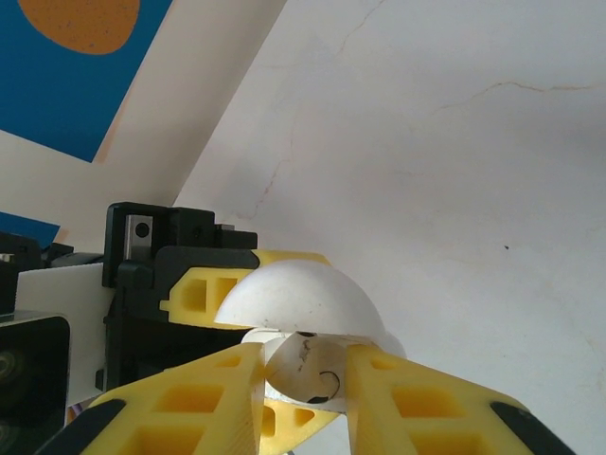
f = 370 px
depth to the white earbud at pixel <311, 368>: 9 centimetres
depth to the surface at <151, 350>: 14 centimetres
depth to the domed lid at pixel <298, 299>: 8 centimetres
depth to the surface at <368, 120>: 42 centimetres
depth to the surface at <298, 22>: 56 centimetres
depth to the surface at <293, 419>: 11 centimetres
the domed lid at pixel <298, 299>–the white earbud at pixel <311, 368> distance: 2 centimetres
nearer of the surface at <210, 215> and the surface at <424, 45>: the surface at <210, 215>
